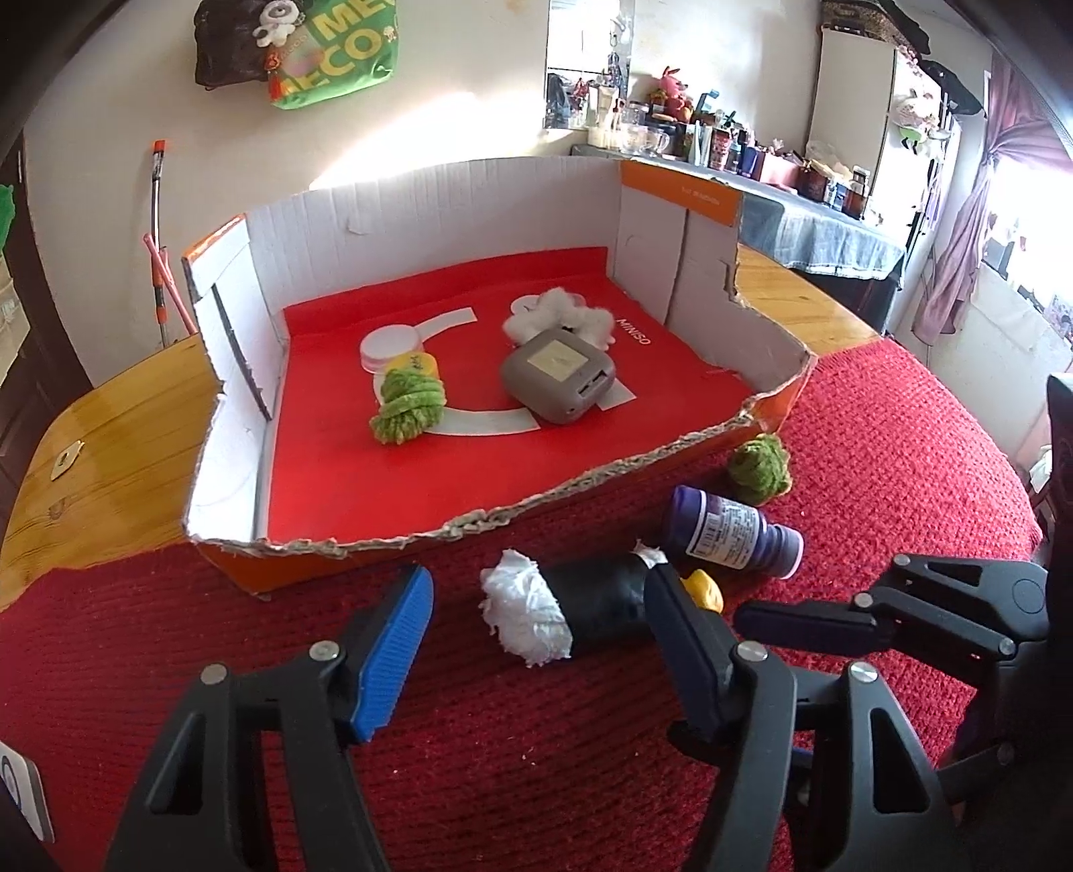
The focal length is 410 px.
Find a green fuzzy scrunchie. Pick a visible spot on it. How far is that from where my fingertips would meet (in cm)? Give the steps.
Where the fingertips would meet: pixel (536, 572), depth ≈ 13.1 cm
Green fuzzy scrunchie: pixel (415, 398), depth ≈ 17.9 cm
Ahead = object depth − fingertip depth = 17.9 − 13.1 = 4.8 cm
Right of the fingertips ≈ -5.5 cm
Down from the fingertips ≈ -6.5 cm
Straight-line distance = √(ahead² + right² + down²) = √(4.8² + (-5.5)² + (-6.5)²) = 9.8 cm
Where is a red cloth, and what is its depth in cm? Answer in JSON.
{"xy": [501, 764], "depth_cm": 10.5}
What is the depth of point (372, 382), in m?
0.223
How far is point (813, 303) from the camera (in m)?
0.364
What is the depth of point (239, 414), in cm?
16.6
